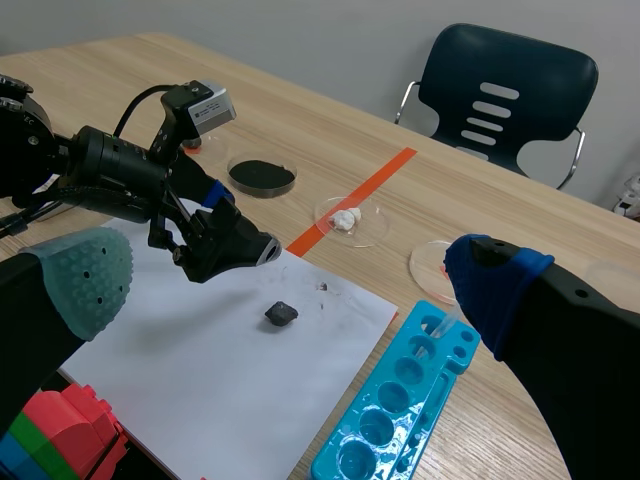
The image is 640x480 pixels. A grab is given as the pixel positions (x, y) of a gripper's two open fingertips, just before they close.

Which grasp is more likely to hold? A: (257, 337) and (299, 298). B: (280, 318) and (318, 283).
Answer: A

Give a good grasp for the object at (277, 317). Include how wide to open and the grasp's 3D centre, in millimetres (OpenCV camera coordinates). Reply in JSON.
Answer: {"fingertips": [[268, 333], [292, 304]], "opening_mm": 38, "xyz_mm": [-40, 71, 348]}

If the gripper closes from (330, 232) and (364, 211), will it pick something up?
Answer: Yes

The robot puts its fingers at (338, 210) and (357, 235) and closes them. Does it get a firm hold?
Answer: Yes

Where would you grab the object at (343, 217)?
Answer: [[328, 226], [365, 218]]

